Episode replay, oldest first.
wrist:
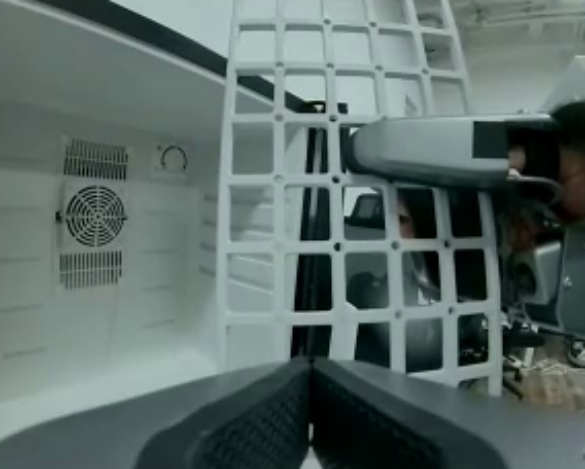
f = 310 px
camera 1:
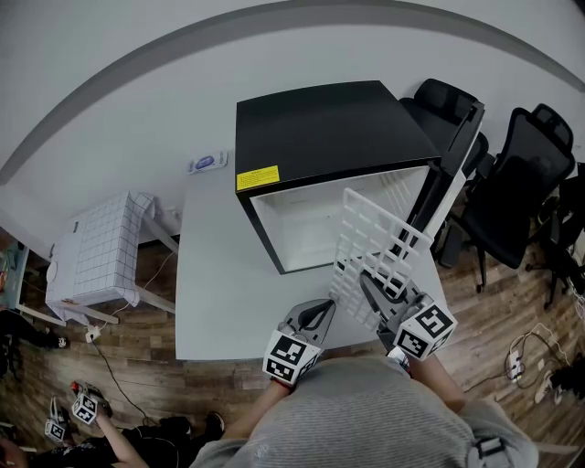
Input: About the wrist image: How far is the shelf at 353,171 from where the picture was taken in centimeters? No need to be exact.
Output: The estimated depth of the shelf at 353,171 from the camera is 15 cm.
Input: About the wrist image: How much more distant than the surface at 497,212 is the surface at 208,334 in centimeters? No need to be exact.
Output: The depth of the surface at 208,334 exceeds that of the surface at 497,212 by 38 cm.
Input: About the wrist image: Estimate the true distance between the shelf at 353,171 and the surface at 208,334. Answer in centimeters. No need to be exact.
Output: distance from the shelf at 353,171 to the surface at 208,334 is roughly 47 cm
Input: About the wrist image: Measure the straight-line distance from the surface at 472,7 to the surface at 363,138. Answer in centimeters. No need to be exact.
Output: The real-world distance between the surface at 472,7 and the surface at 363,138 is approximately 334 cm.
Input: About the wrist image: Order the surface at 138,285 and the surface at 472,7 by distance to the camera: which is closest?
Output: In the depth comparison of the surface at 138,285 and the surface at 472,7, the closer one is the surface at 138,285.
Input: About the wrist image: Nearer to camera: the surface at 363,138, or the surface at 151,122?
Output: Depth-wise, of the surface at 363,138 and the surface at 151,122, the nearer is the surface at 363,138.
